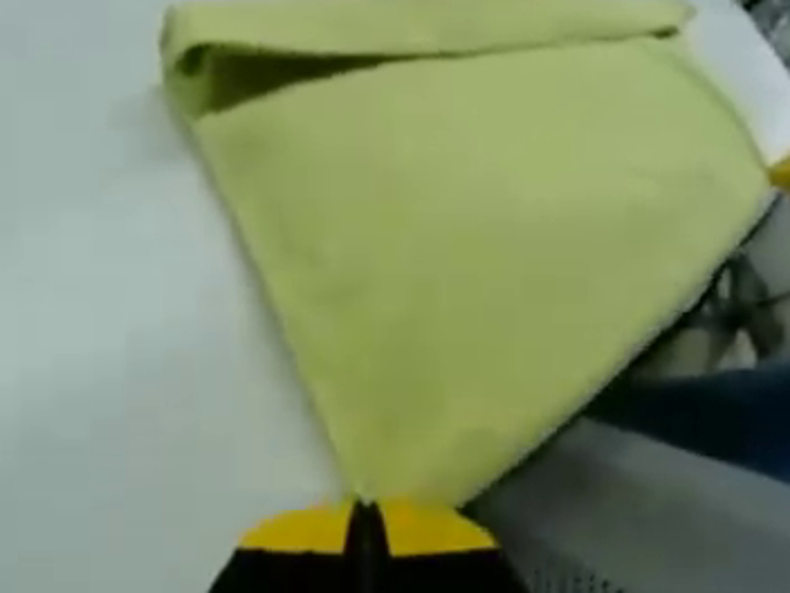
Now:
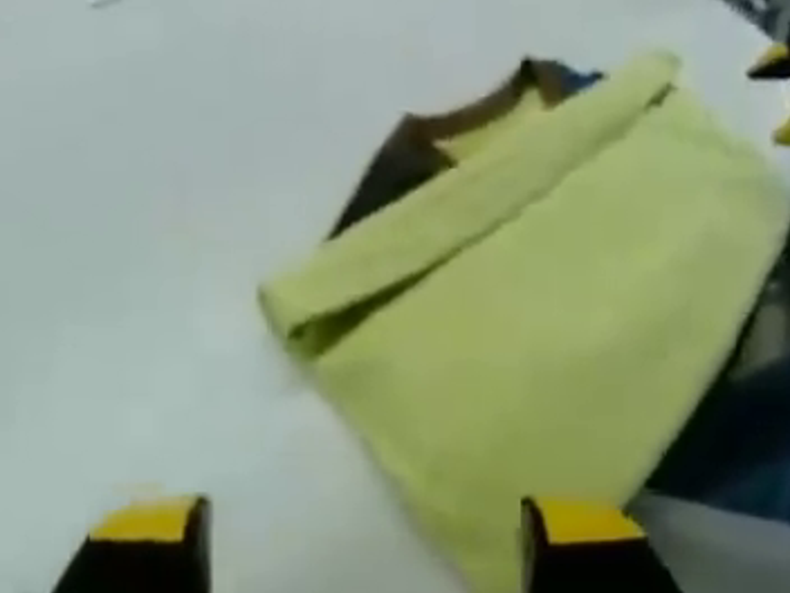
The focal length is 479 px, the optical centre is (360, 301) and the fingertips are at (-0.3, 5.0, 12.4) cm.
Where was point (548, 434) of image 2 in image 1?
[473, 288]
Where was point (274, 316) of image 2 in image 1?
[171, 42]
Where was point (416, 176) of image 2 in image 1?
out of view
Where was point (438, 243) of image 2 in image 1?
[390, 40]
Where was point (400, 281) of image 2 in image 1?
[335, 58]
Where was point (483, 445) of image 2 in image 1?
[388, 270]
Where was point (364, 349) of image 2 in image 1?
[269, 116]
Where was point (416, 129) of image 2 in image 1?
out of view
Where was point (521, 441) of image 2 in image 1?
[431, 282]
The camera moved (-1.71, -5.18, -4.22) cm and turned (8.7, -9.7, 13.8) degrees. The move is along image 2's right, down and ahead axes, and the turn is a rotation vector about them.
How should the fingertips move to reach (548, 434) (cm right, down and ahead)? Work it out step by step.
Same point in image 1: (473, 288)
Lens distortion: too large to triangulate
Estimated depth ≈ 18.4 cm
Right of the camera ≈ 7.9 cm
Down from the camera ≈ 5.6 cm
Offset = (right, down, depth) − fingertips = (7.9, 5.6, 18.4) − (-0.3, 5.0, 12.4) = (8.2, 0.6, 6.0) cm
Would closing now pinch that exact spot? no
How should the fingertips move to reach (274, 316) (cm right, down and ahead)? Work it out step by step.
Same point in image 1: (171, 42)
Lens distortion: too large to triangulate
Estimated depth ≈ 19.0 cm
Right of the camera = (x − centre x) × depth / focal length = (274 − 360) × 19.0 / 479 = -3.4 cm
Down from the camera = (y − centre y) × depth / focal length = (316 − 301) × 19.0 / 479 = 0.6 cm
Offset = (right, down, depth) − fingertips = (-3.4, 0.6, 19.0) − (-0.3, 5.0, 12.4) = (-3.1, -4.4, 6.6) cm
Would closing now pinch that exact spot? no
